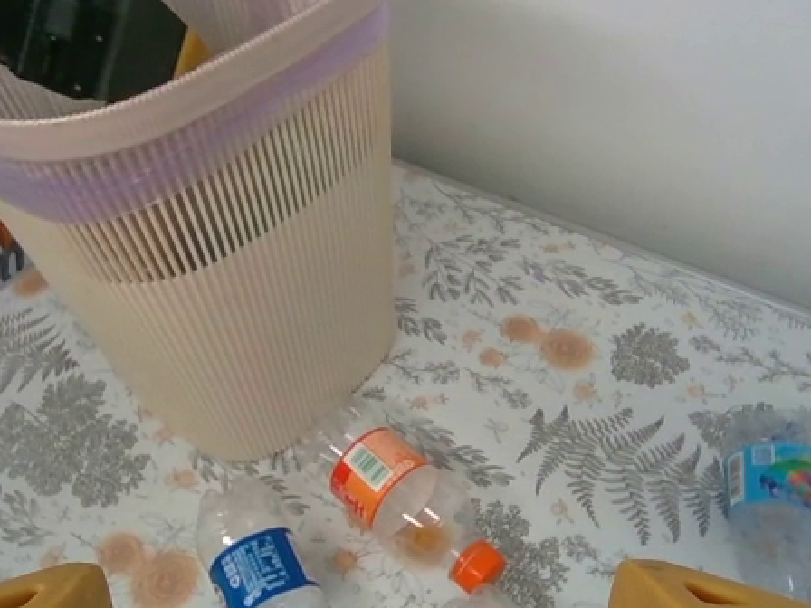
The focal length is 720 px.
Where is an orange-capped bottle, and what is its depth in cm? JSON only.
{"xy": [410, 502], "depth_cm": 43.1}
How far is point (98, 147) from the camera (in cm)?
30.6
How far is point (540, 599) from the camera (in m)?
0.433
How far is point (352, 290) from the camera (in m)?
0.478
